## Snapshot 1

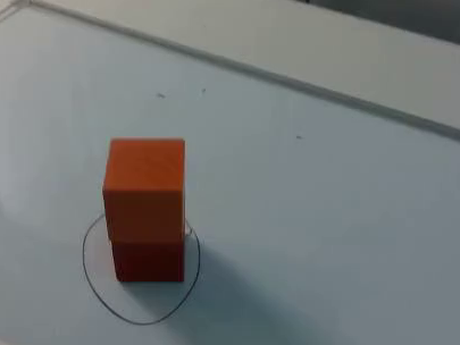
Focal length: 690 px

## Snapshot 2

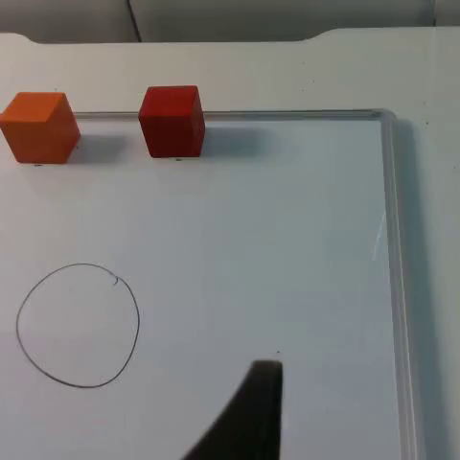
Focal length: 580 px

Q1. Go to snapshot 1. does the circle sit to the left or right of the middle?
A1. left

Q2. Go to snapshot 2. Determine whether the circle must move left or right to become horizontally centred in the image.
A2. right

